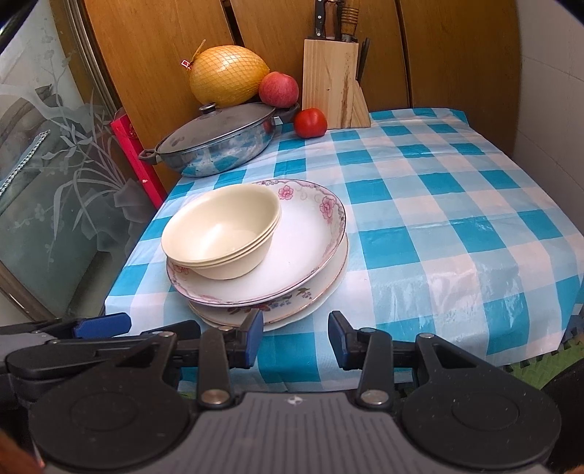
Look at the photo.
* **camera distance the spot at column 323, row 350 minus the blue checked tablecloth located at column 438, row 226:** -0.051 m
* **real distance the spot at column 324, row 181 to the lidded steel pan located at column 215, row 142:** 0.199 m
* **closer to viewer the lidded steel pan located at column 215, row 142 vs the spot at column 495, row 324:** The spot at column 495, row 324
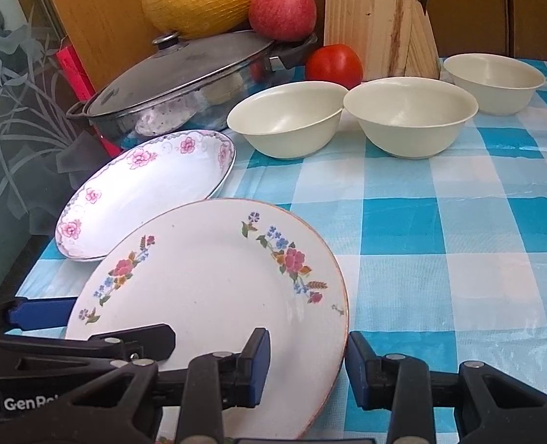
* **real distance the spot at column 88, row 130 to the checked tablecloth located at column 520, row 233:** 0.938 m
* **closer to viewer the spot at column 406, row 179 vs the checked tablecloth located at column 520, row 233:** The checked tablecloth located at column 520, row 233
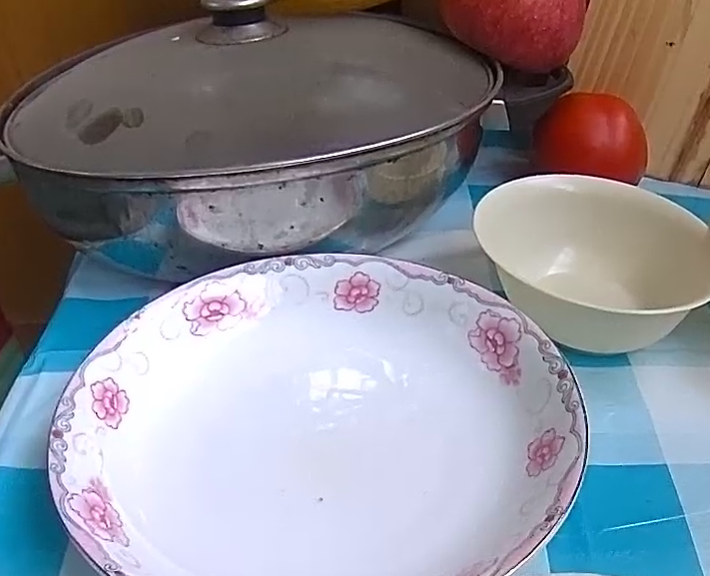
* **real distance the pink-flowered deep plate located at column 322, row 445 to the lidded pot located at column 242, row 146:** 0.125 m
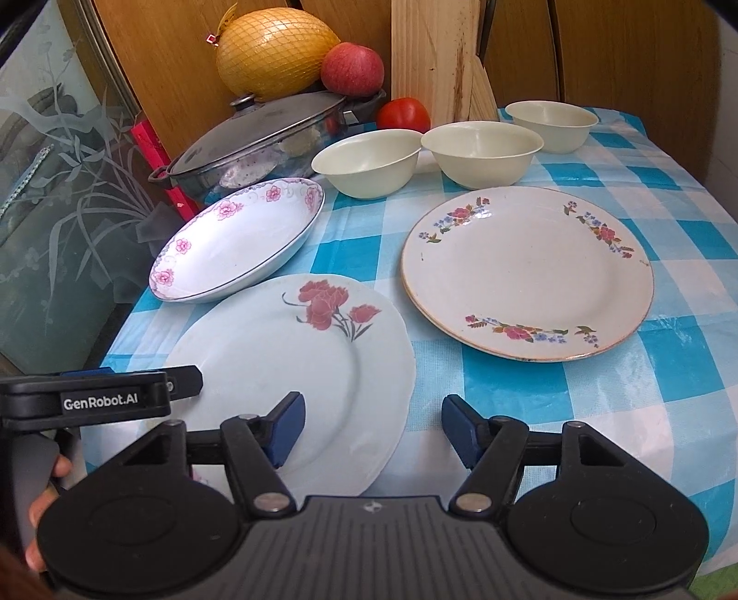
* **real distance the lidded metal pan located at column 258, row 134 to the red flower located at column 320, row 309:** 0.238 m
